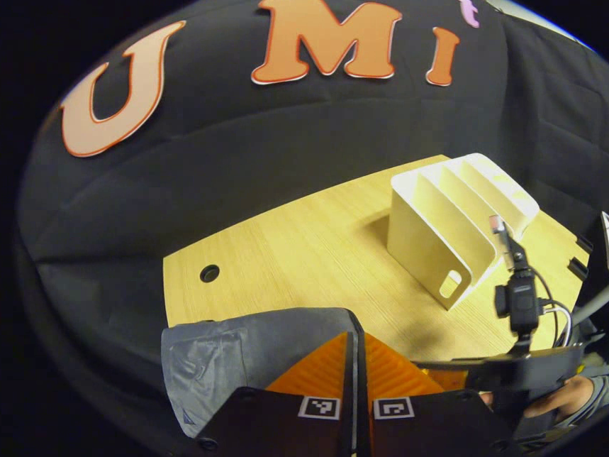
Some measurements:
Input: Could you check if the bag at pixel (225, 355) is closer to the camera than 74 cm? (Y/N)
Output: Y.
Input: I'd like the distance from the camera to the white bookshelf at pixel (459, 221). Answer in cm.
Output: 33.0 cm.
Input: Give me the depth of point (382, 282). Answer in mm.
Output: 429 mm.
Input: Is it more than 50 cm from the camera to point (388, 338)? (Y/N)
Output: N.
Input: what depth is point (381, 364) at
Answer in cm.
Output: 9.0 cm.
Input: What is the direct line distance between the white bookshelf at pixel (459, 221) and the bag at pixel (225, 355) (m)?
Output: 0.493 m.
